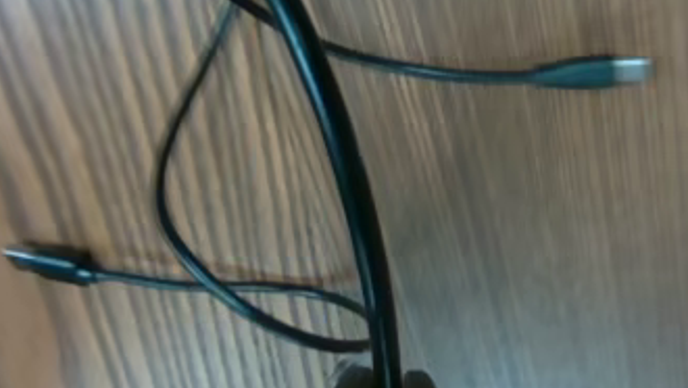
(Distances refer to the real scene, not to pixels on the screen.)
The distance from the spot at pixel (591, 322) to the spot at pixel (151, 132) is 15.9 cm.
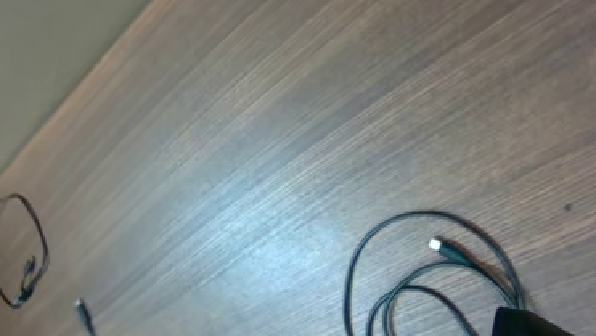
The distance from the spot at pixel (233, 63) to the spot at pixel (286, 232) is 16.2 cm.
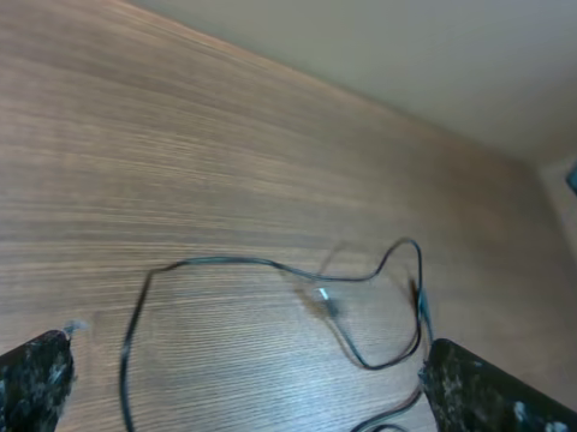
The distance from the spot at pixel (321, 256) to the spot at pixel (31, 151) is 25.6 cm.
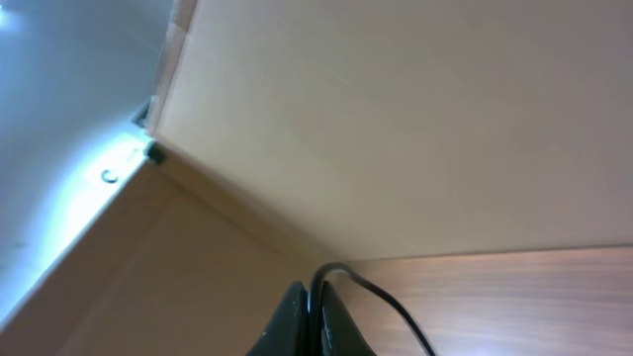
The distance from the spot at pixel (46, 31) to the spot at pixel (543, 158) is 251.7 cm.
